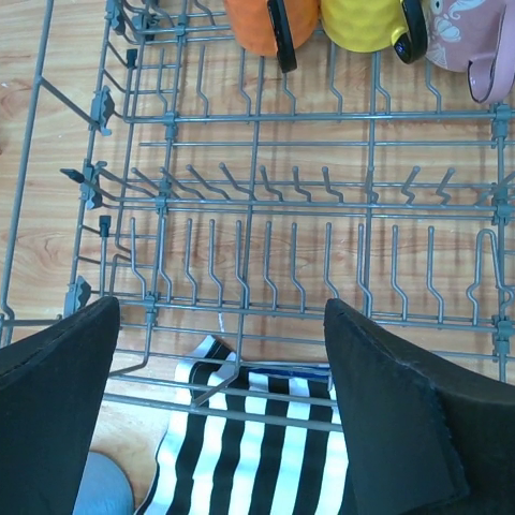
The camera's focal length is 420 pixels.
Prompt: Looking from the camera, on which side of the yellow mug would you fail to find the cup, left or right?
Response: left

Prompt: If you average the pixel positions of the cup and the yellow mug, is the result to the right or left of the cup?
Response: left

